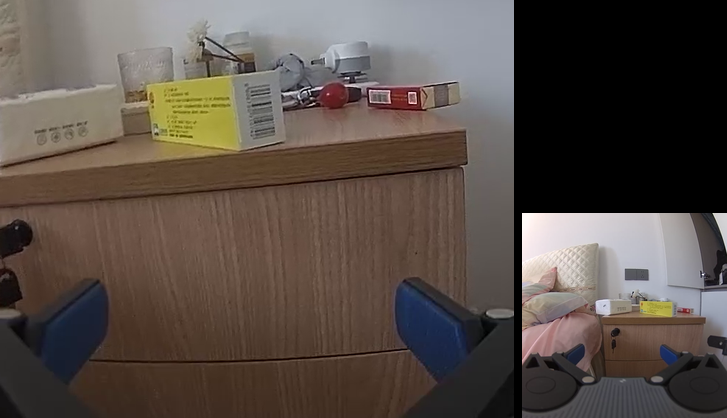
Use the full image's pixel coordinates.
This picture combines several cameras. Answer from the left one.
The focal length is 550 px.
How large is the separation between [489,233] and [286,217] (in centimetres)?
57.9

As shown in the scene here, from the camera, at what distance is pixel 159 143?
454mm

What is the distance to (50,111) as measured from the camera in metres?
0.461

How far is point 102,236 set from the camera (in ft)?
1.335

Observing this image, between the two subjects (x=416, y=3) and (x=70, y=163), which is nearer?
(x=70, y=163)

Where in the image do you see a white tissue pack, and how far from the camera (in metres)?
(48, 135), 0.462 metres

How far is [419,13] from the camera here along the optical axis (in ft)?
2.478

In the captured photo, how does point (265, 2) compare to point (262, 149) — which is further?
point (265, 2)

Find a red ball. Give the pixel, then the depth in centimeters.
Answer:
(335,95), 57.8 centimeters

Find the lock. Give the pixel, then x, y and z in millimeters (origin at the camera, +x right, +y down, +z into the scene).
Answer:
(9, 241), at (-194, 29, 400)

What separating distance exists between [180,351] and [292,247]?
12.8cm

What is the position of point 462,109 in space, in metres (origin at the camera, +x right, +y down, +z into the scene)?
(0.315, -0.148, 0.790)

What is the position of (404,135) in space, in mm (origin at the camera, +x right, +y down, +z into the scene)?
(99, -48, 355)

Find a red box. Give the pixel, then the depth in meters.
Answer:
[412, 96], 0.478 meters

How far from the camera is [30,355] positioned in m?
0.079

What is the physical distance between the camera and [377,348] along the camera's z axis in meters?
0.406

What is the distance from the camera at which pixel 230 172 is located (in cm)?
37.4

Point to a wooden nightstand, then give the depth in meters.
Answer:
[243,260], 0.399 meters

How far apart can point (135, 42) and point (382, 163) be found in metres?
0.561

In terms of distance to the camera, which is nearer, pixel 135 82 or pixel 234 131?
pixel 234 131

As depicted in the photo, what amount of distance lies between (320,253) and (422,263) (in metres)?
0.075

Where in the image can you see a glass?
[143,72]

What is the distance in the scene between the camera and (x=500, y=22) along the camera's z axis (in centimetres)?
74.6
